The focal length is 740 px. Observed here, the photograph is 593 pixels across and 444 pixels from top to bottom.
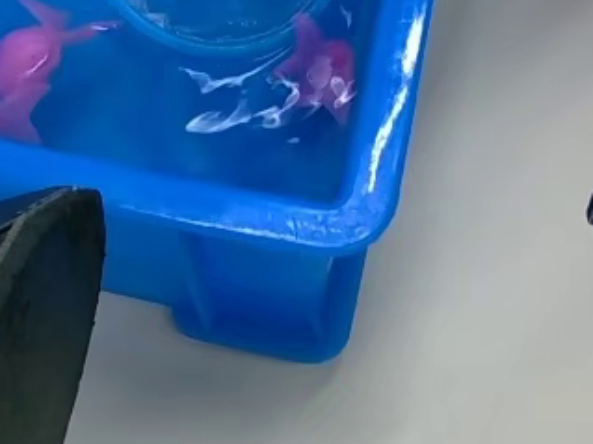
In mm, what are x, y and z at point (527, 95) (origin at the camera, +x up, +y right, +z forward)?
(42, 76, 241)

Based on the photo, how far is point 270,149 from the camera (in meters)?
0.210

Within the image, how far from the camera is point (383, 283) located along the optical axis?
207 mm

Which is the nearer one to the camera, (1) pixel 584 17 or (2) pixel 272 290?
(2) pixel 272 290

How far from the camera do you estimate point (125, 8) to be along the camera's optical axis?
0.200 m

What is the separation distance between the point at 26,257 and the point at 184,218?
2.66 inches

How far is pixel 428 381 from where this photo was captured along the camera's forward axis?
7.73 inches

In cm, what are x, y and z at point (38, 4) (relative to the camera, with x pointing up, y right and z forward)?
(6.5, -7.7, 21.6)

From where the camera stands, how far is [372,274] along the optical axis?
0.207m

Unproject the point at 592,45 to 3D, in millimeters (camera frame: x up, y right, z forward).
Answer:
(63, 105, 257)

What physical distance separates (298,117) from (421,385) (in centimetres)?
8.3

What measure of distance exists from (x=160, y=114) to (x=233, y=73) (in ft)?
0.079

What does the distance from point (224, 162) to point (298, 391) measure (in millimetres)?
67

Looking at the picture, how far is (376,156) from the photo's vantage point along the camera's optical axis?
14.3 cm

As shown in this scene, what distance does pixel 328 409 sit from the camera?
0.634ft

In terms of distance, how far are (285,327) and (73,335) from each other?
0.116 m

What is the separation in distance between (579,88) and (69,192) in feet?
0.672

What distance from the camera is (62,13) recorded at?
0.709 ft

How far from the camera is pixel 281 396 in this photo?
0.194 m
